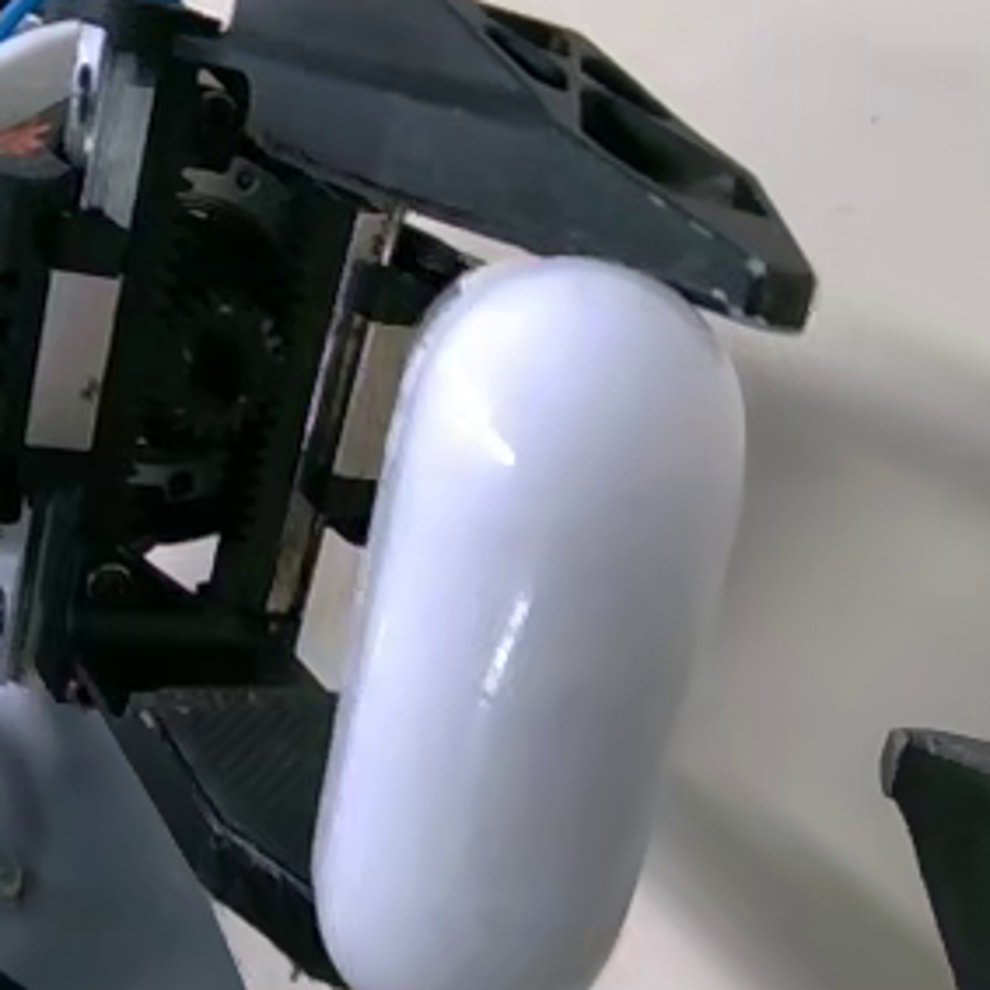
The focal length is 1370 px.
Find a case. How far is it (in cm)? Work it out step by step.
Position in the image: (533, 631)
Edge pixels: (353, 615), (684, 688)
Size in pixels = sqrt((684 - 353)^2 + (688 - 615)^2) = 339 px
Physical size: about 2.1 cm
Depth = focal length * physical size / size in pixels = 1370 * 2.1 / 339 = 8.5 cm
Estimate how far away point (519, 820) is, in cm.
8.0
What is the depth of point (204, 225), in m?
0.151
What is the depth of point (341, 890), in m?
0.087
